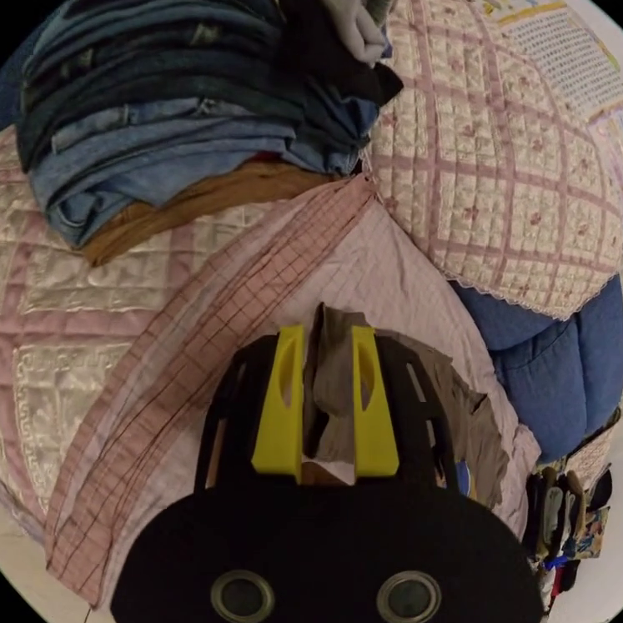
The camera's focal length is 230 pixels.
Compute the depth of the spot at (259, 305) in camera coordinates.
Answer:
37.1cm.
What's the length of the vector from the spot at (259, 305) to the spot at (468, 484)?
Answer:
80.8cm.
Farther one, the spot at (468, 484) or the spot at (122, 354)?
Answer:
The spot at (468, 484).
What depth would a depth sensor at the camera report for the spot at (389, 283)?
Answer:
62.4cm.
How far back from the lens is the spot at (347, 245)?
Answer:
57.0cm.
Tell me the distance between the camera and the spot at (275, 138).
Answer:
40.6cm.
